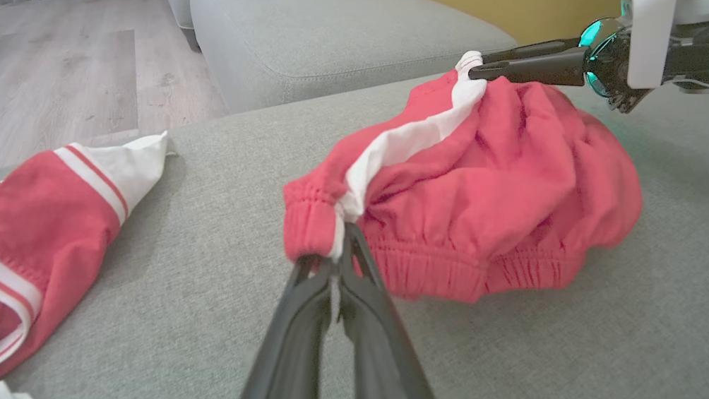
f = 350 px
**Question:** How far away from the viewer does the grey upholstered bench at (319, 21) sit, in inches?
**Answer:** 26.1 in

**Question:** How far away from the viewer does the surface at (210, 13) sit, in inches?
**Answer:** 36.3 in

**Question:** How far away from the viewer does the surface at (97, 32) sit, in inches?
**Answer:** 69.0 in

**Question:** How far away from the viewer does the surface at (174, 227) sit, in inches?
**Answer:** 8.5 in

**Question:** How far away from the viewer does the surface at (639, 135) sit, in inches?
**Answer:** 12.9 in

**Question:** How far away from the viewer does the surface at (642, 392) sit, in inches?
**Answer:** 6.4 in

